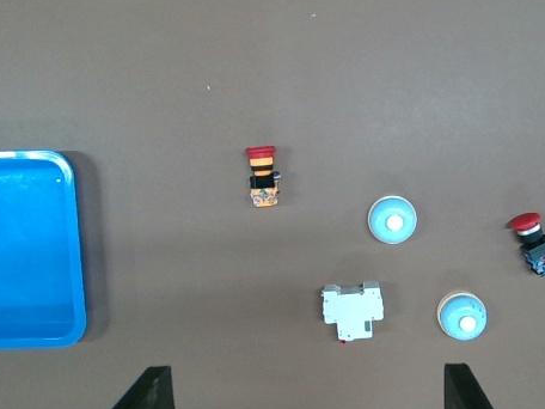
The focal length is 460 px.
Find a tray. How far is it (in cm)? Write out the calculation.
Location: (18, 280)
Edges: (14, 151), (20, 347)
Size in pixels = sqrt((20 - 14)**2 + (347 - 151)**2) = 196 px
True size ~ 26.2 cm
Depth = focal length * true size / size in pixels = 460 * 26.2 / 196 = 61.5 cm
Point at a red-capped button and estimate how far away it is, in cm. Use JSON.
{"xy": [522, 221], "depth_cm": 59.6}
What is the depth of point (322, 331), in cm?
63.8
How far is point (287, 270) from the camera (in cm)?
63.1
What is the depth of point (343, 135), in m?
0.612
